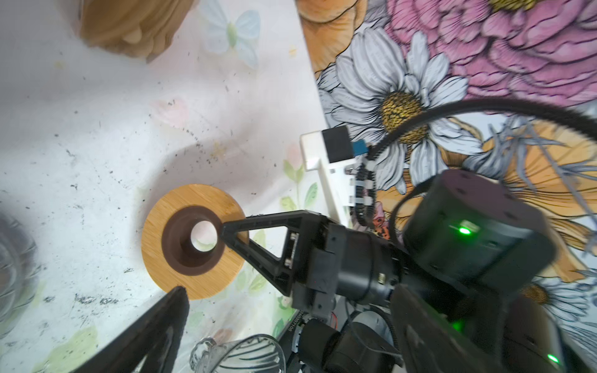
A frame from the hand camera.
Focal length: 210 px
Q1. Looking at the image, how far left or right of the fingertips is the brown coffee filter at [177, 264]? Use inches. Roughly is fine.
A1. left: 4 in

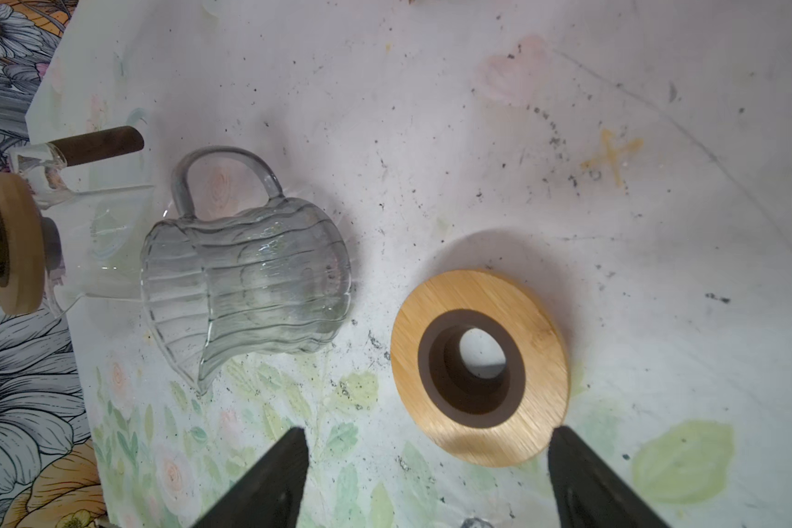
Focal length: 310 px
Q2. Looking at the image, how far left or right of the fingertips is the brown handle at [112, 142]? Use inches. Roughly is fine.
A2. left: 11 in

